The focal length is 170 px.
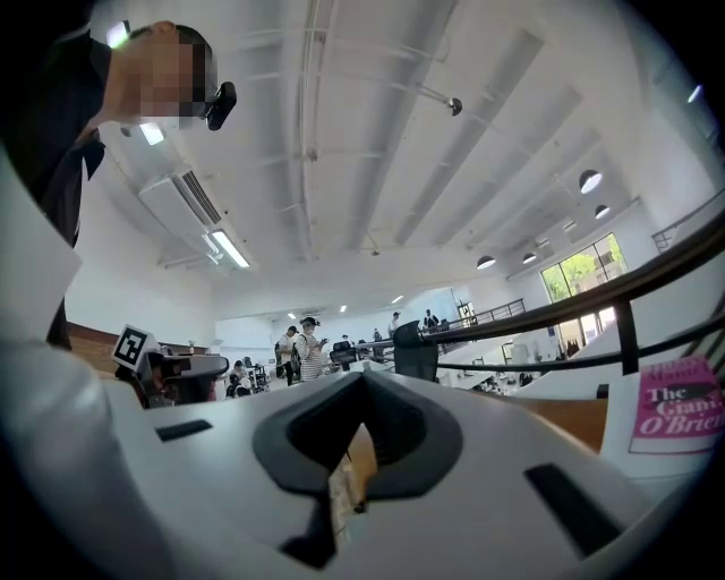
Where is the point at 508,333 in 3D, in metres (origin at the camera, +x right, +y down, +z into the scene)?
(0.633, 0.205, 0.596)

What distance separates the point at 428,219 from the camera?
4.00 m

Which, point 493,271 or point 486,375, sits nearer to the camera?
point 486,375

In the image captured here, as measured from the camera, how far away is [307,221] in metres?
2.90

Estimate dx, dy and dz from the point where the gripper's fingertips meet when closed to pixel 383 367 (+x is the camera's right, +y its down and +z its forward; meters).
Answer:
(0.235, 0.839, 1.658)

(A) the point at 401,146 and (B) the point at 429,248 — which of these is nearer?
(A) the point at 401,146

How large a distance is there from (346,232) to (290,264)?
1.68 m

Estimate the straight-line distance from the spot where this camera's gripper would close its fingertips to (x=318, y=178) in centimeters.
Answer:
294.9

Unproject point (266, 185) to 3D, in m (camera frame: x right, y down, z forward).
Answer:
(-1.437, -1.523, 2.137)

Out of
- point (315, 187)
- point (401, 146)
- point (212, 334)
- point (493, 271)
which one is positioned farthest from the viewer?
point (493, 271)

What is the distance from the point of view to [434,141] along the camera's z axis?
2.13 metres

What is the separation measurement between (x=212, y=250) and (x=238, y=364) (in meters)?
2.71

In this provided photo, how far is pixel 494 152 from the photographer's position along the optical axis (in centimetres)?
222.8

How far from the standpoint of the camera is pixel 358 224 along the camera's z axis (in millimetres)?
3739

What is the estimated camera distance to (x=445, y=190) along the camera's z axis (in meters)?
3.13

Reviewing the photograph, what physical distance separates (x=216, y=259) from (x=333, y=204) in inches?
90.40

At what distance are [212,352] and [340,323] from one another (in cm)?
429.0

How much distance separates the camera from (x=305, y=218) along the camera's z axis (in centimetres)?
289.3

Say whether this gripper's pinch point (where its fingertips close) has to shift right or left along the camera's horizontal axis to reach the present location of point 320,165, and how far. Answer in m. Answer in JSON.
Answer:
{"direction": "left", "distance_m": 0.623}

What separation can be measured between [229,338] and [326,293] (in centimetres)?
308.2

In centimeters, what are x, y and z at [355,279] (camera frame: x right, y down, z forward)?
(-20.2, -19.9, 452.8)

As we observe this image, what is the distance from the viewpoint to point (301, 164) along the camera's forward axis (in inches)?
74.03

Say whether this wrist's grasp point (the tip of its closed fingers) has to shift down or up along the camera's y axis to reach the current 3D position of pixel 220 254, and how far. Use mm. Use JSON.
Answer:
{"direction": "up", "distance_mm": 590}

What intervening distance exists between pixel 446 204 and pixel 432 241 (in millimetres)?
1599

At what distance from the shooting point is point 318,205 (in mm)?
2898

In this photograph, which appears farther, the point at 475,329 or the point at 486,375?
the point at 486,375

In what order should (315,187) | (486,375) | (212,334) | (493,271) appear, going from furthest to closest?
(493,271) > (486,375) > (212,334) > (315,187)
